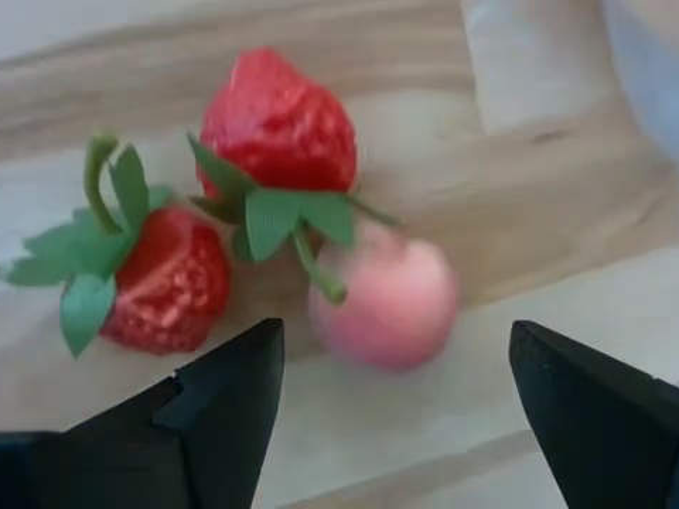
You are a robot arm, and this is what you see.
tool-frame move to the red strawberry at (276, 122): 24mm to the left, 51mm up, 13mm back
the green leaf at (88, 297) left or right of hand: left
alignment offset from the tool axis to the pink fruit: 4mm to the left, 6mm up
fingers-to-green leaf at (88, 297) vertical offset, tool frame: 22mm up
